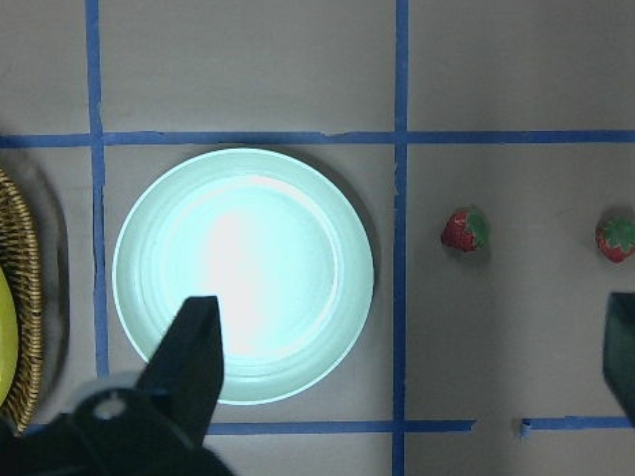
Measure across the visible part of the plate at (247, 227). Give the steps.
Actual size: about 19.8 cm
Edge pixels: (131, 209), (356, 335)
Size in pixels = sqrt((356 - 131)^2 + (335 - 209)^2) = 258 px
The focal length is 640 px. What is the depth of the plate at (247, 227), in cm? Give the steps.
Distance from the camera = focal length * actual size / size in pixels = 640 * 19.8 / 258 = 49.1 cm
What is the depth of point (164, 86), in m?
0.498
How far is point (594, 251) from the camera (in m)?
0.518
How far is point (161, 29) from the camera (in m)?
0.495
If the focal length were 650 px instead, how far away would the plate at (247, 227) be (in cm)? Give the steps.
Distance from the camera = focal length * actual size / size in pixels = 650 * 19.8 / 258 = 49.9 cm
